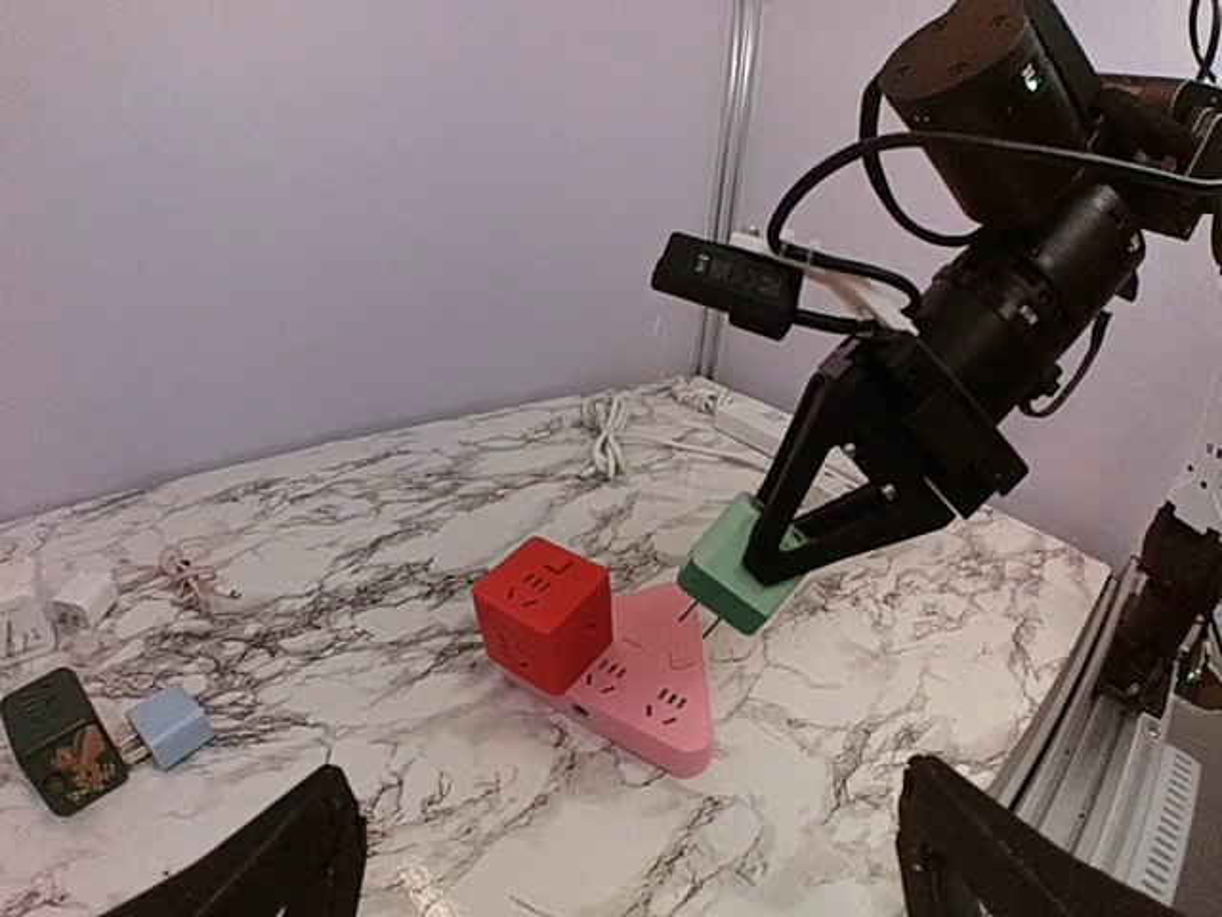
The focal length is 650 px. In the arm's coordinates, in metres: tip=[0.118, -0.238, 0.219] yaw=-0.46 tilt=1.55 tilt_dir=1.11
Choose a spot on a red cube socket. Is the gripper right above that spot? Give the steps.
Red cube socket: at (545, 600)
Where the gripper would land: below the picture
Gap right in the picture ≈ -0.032 m
Gap up in the picture ≈ 0.220 m
Picture right, in the arm's axes = (cos(yaw), sin(yaw)) = (cos(-0.46), sin(-0.46)) = (0.896, -0.444)
Picture up, in the arm's axes = (-sin(yaw), cos(yaw)) = (0.444, 0.896)
Move = gap right × picture right + gap up × picture up = -0.032 × (0.896, -0.444) + 0.220 × (0.444, 0.896) = (0.069, 0.211) m
Target = tip + move = (0.118, -0.238) + (0.069, 0.211) = (0.187, -0.027) m
Distance to move = √(0.069² + 0.211²) = 0.222 m
Lined up (within 0.02 m)? 0.222 ≥ 0.02, so no
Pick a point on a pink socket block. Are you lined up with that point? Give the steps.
Pink socket block: at (642, 696)
Where the gripper would land: below the picture
Gap right in the picture ≈ 0.026 m
Gap up in the picture ≈ 0.206 m
Picture right, in the arm's axes = (cos(yaw), sin(yaw)) = (cos(-0.46), sin(-0.46)) = (0.896, -0.444)
Picture up, in the arm's axes = (-sin(yaw), cos(yaw)) = (0.444, 0.896)
Move = gap right × picture right + gap up × picture up = 0.026 × (0.896, -0.444) + 0.206 × (0.444, 0.896) = (0.115, 0.173) m
Target = tip + move = (0.118, -0.238) + (0.115, 0.173) = (0.233, -0.065) m
Distance to move = √(0.115² + 0.173²) = 0.208 m
Lined up (within 0.02 m)? 0.208 ≥ 0.02, so no
